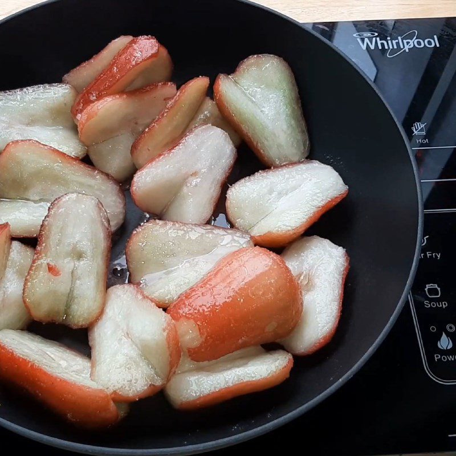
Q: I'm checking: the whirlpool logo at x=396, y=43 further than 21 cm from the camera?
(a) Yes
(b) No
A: a
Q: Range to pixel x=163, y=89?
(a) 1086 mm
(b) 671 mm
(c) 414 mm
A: c
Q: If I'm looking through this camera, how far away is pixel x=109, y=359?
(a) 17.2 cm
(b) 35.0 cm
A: b
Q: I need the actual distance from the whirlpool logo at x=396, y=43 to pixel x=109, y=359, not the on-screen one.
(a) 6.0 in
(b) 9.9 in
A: b
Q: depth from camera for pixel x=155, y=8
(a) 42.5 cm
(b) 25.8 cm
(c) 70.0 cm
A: a
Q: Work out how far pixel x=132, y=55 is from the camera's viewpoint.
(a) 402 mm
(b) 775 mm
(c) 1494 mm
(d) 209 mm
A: a
